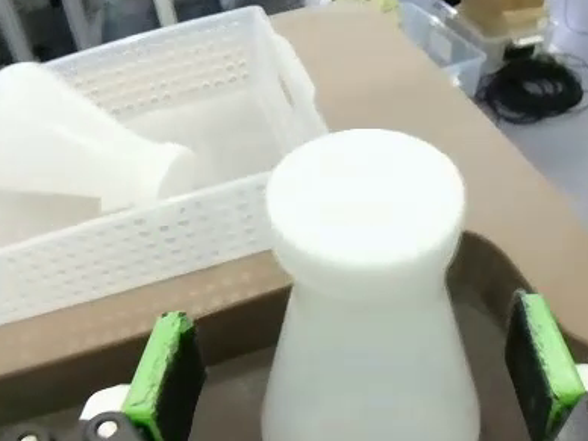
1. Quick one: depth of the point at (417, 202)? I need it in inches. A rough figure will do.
about 5 in
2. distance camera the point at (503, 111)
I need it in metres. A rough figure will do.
about 1.78 m
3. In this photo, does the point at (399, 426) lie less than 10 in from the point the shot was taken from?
yes
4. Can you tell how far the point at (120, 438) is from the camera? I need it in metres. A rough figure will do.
about 0.09 m
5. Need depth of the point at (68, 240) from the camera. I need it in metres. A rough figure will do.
about 0.29 m
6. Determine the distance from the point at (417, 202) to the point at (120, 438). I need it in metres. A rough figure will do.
about 0.09 m
